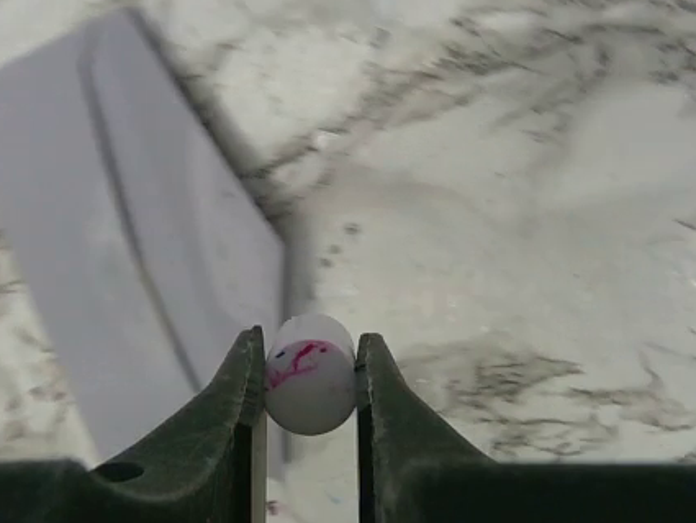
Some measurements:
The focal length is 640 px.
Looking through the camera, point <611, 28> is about 20.3cm away.
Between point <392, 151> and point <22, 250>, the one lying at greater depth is point <22, 250>.
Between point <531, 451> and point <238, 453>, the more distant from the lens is point <531, 451>.
